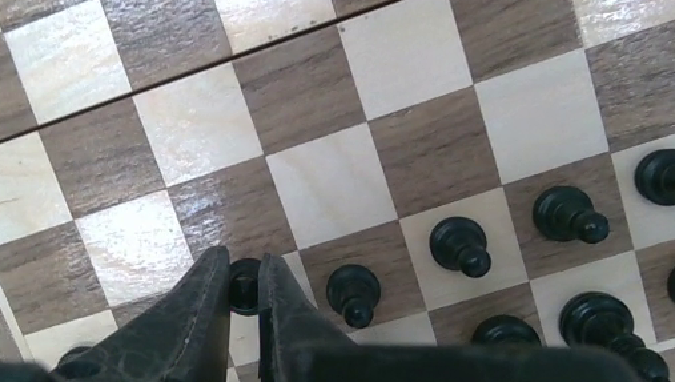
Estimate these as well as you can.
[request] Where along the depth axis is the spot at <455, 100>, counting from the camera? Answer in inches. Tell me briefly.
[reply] I'd say 6.5in.
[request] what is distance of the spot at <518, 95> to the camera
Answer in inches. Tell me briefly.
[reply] 6.5in or so.
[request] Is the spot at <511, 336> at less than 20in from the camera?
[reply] yes
